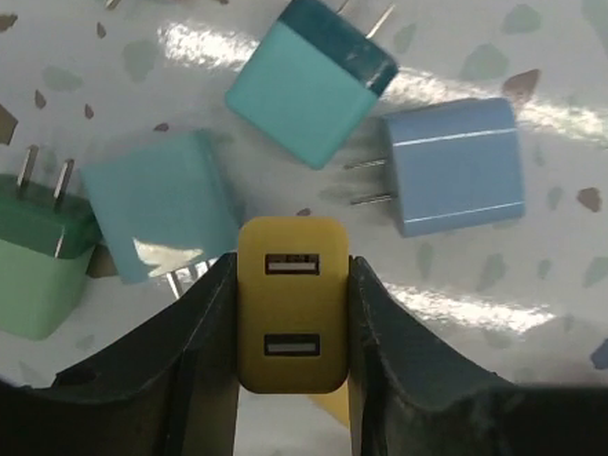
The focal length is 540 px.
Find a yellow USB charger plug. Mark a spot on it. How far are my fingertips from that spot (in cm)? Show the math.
Where the fingertips would meet: pixel (294, 265), depth ≈ 14.8 cm
Yellow USB charger plug: pixel (291, 255), depth ≈ 11.9 cm
Forward = object depth − fingertip depth = 11.9 − 14.8 = -2.9 cm
Right of the fingertips ≈ 0.1 cm
Down from the fingertips ≈ -0.7 cm
Distance = √(forward² + right² + down²) = √((-2.9)² + 0.1² + (-0.7)²) = 3.0 cm
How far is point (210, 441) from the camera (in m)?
0.082
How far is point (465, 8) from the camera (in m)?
0.195
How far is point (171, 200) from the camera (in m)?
0.173
